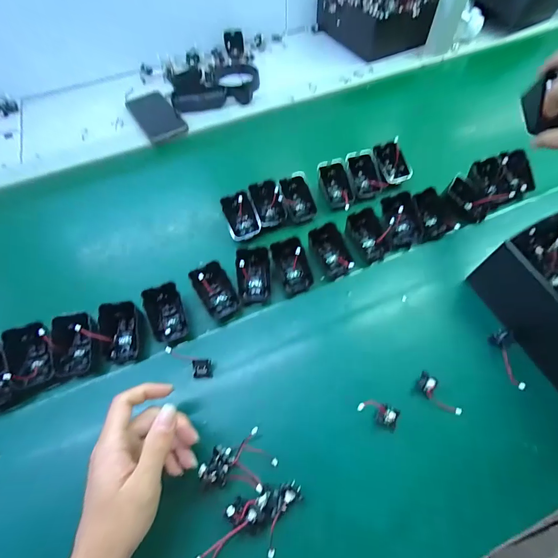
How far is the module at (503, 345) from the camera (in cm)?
34.9
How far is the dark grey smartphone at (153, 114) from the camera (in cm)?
60.5
